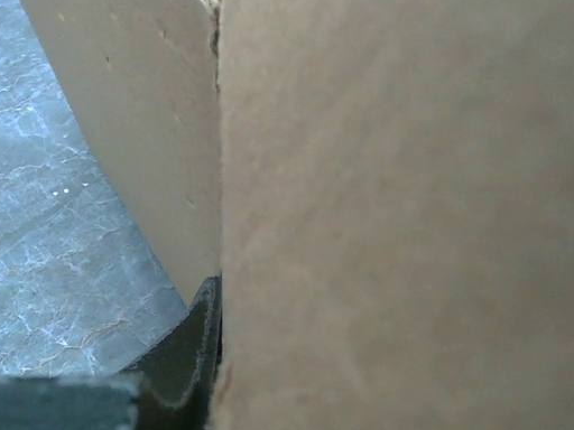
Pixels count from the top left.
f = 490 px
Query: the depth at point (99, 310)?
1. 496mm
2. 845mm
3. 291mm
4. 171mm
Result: 3.
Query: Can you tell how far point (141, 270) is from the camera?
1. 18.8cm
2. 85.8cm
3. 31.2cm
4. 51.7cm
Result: 3.
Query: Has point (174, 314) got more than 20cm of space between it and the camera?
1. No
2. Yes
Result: 2.
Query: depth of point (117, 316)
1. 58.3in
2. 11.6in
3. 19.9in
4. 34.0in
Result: 2.
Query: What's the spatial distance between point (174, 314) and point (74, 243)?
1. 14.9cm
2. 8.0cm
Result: 2.
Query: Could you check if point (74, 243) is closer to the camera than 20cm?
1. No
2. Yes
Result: 1.
